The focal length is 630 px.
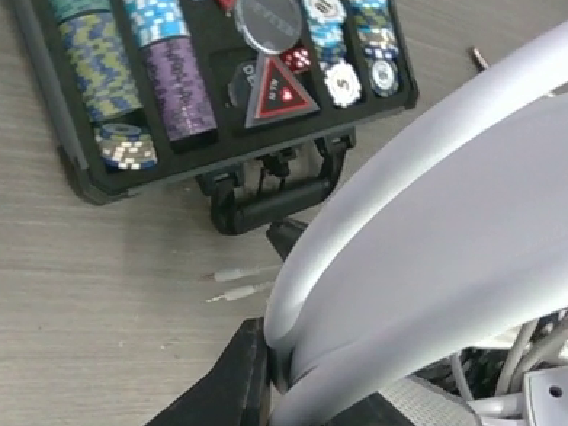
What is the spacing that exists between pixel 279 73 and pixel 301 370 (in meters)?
0.442

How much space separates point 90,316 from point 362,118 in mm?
286

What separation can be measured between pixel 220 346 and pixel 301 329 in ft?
1.420

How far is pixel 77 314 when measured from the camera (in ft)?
1.545

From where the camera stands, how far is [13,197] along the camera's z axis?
1.492 ft

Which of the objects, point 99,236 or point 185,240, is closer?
point 99,236

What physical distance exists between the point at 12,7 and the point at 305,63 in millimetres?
227

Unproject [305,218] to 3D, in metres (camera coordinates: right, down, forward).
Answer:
(0.021, 0.006, 0.589)

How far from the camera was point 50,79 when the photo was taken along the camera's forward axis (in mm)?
433

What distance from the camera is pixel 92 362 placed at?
18.62 inches

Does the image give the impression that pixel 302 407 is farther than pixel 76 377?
No

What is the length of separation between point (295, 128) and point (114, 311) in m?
0.209

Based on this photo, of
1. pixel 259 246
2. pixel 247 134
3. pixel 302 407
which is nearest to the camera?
pixel 302 407

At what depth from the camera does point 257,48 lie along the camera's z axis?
0.512 m

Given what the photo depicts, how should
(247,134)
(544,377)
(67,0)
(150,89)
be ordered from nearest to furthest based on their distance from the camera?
(544,377) → (67,0) → (150,89) → (247,134)

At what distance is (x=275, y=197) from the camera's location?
54.7 cm

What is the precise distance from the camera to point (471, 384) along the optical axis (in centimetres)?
38.1

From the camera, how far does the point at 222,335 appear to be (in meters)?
0.534

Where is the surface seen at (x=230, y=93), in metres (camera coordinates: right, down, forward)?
(-0.043, -0.095, 0.513)

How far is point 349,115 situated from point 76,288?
27.2cm

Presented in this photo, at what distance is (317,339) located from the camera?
10.7 centimetres

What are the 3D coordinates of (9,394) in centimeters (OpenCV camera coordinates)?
(-19.5, 12.9, 44.0)

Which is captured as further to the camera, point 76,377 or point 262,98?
point 262,98
